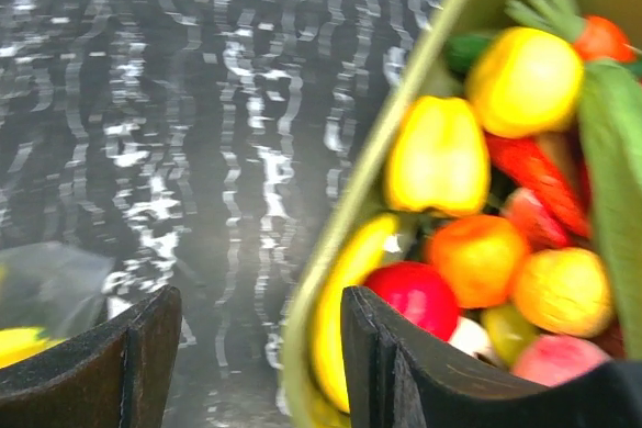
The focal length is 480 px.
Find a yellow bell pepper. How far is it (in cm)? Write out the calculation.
Location: (526, 74)
Endpoints: (510, 137), (537, 30)
Apparent span = √((537 - 510)² + (137 - 30)²) = 110 px
Physical span ≈ 6.9 cm
Depth = focal length · physical span / apparent span = 480 · 6.9 / 110 = 30.1 cm
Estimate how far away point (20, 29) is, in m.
0.430
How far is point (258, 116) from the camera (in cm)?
42.3
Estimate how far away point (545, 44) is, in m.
0.300
